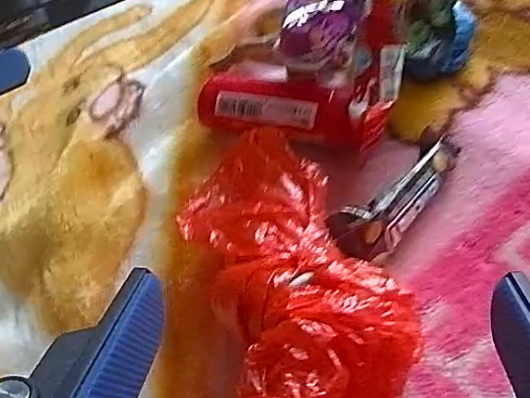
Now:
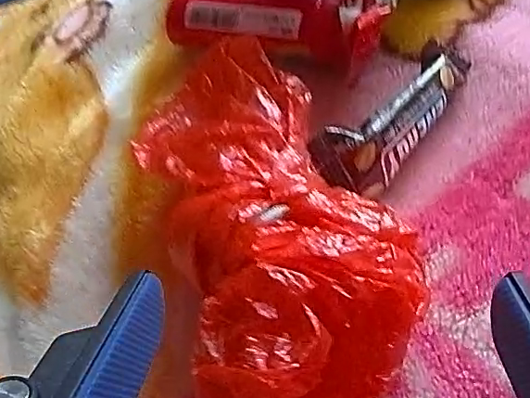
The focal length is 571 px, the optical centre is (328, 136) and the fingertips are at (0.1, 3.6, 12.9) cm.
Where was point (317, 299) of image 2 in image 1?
[337, 344]
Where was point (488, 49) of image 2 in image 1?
[476, 135]
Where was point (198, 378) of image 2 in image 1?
out of view
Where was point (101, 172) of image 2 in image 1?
[145, 240]
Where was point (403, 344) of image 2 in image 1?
[404, 379]
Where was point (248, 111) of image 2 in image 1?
[276, 194]
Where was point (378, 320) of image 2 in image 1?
[384, 360]
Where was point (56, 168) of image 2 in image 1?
[101, 235]
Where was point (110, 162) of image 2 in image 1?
[153, 232]
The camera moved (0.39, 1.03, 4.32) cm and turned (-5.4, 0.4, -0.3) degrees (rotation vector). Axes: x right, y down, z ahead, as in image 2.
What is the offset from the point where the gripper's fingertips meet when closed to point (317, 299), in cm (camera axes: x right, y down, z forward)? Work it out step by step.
In image 1: (337, 344)
Lens distortion: too large to triangulate
Depth by eye ≈ 12.7 cm
Right of the camera = (x - centre x) * depth / focal length = (317 - 328) * 12.7 / 571 = -0.2 cm
Down from the camera = (y - centre y) * depth / focal length = (299 - 136) * 12.7 / 571 = 3.6 cm
From the fingertips = (right, down, depth) - fingertips = (-0.2, 3.6, 12.7) - (0.1, 3.6, 12.9) = (-0.3, 0.0, -0.2) cm
Would closing now pinch that exact spot? yes
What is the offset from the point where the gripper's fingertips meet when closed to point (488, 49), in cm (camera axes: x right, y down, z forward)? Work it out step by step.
In image 1: (476, 135)
Lens distortion: too large to triangulate
Depth by eye ≈ 22.9 cm
Right of the camera ≈ 6.7 cm
Down from the camera ≈ -3.6 cm
From the fingertips = (right, down, depth) - fingertips = (6.7, -3.6, 22.9) - (0.1, 3.6, 12.9) = (6.6, -7.2, 10.0) cm
Would closing now pinch that exact spot? no
